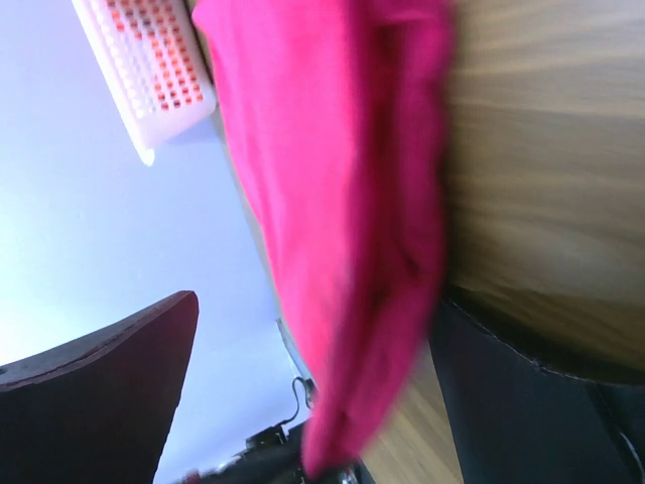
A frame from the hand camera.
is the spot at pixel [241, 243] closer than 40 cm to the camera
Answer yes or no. No.
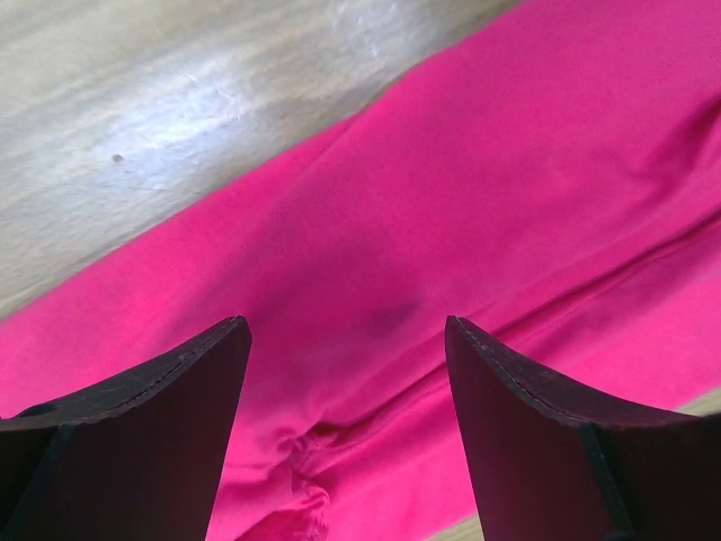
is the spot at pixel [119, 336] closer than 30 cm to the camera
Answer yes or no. Yes.
